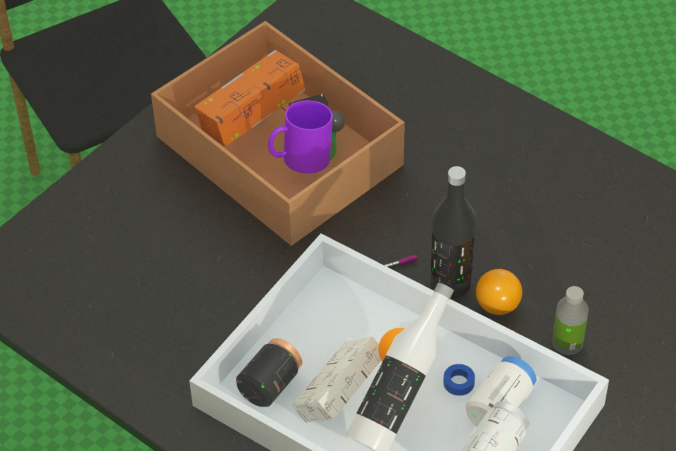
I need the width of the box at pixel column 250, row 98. I'd put it at 0.10 metres.
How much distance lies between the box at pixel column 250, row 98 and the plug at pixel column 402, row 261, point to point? Around 0.43 metres, point to point.
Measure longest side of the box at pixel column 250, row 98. Somewhere around 0.22 metres.
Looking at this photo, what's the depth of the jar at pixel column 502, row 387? Its depth is about 2.94 metres.
